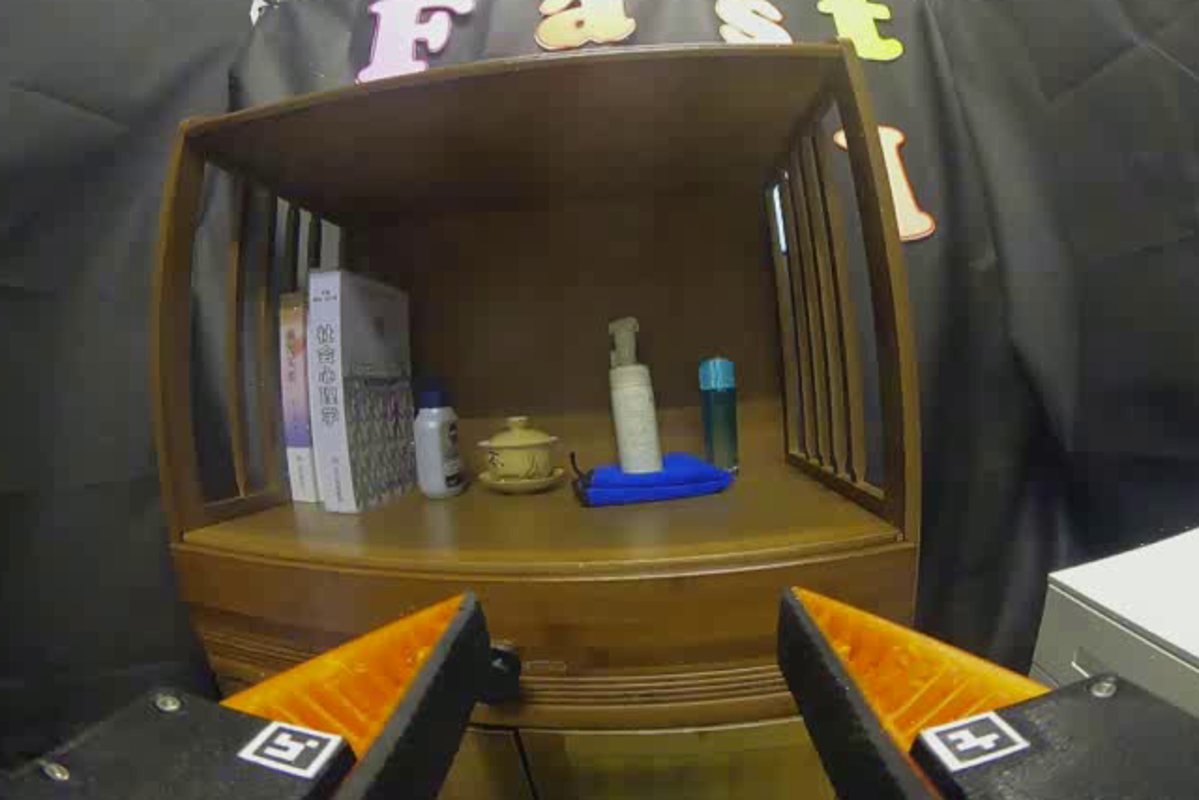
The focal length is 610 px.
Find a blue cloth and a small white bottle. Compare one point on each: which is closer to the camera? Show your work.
Blue cloth: at (688, 478), depth ≈ 53.3 cm
Small white bottle: at (630, 379), depth ≈ 61.9 cm
Depths: 53.3 < 61.9
Answer: blue cloth
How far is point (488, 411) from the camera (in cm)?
69.9
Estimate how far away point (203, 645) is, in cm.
33.5
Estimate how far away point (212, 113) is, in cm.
108.0
